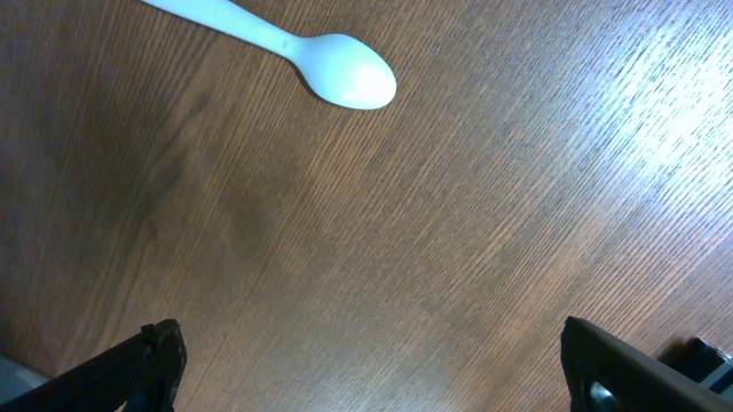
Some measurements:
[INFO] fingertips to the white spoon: 6 in
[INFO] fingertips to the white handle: 7 in
